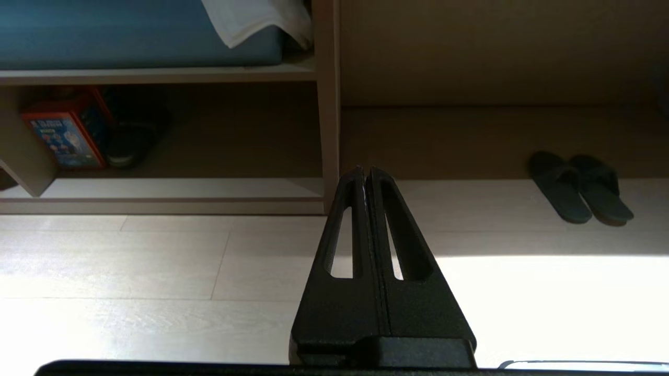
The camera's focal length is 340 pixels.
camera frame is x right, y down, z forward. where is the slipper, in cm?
(63.9, -4.5, 97.4)
